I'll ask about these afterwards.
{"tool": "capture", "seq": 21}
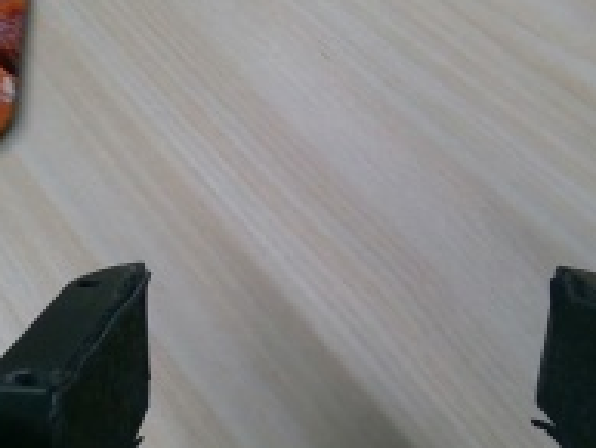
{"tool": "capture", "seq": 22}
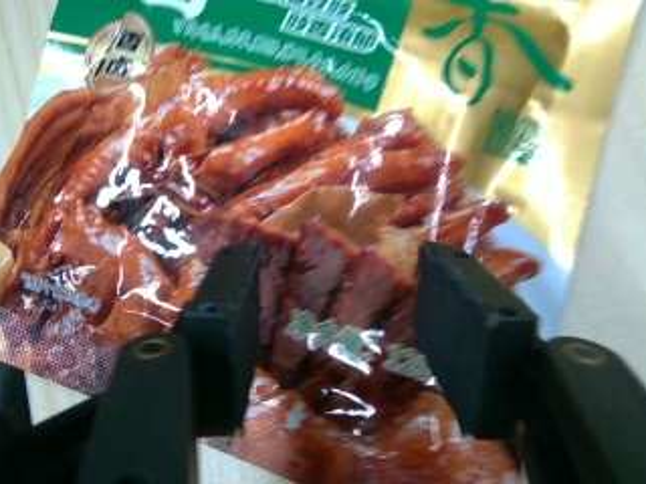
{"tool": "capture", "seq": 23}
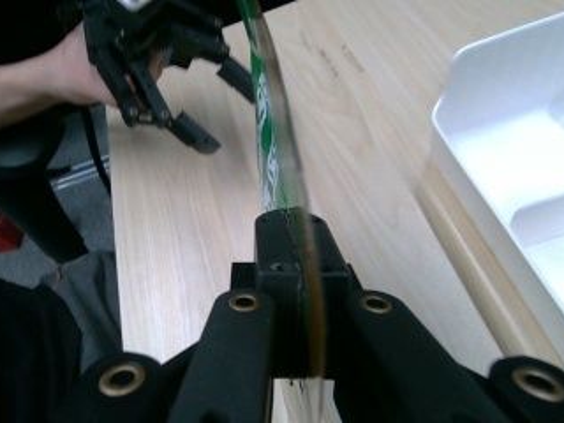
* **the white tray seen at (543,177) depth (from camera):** 12.3 inches
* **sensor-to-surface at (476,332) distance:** 10.4 inches
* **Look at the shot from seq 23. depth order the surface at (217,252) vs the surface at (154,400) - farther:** The surface at (217,252)
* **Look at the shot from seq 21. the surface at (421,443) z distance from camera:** 5.3 inches
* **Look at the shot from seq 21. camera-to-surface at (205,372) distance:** 5.7 inches
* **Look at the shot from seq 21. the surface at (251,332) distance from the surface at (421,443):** 1.7 inches
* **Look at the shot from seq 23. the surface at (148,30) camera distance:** 10.8 inches
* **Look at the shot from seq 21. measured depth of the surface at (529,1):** 7.0 inches
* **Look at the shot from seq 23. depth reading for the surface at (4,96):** 12.9 inches
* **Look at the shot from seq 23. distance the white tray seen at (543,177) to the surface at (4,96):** 18.2 inches
